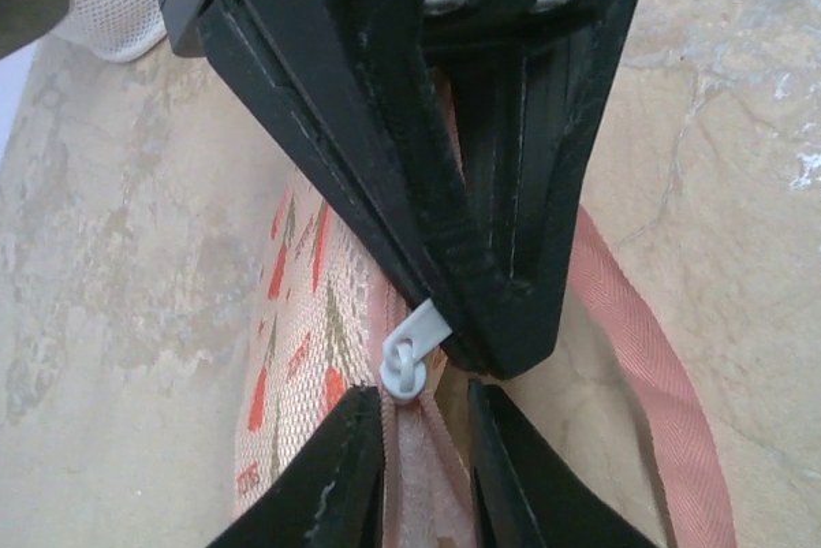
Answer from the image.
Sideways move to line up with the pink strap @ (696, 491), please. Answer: 8.2 cm right
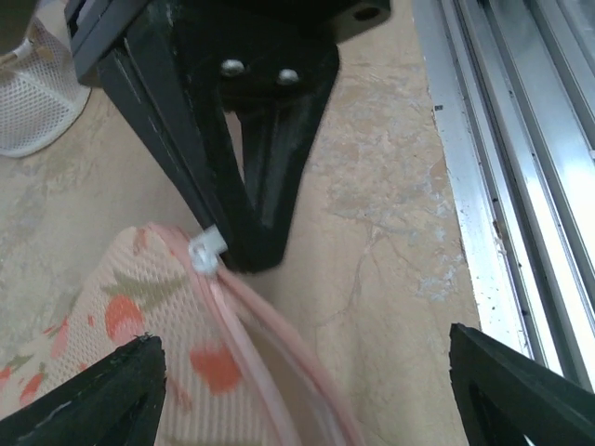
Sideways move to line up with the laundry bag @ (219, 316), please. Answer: 2.6 cm left
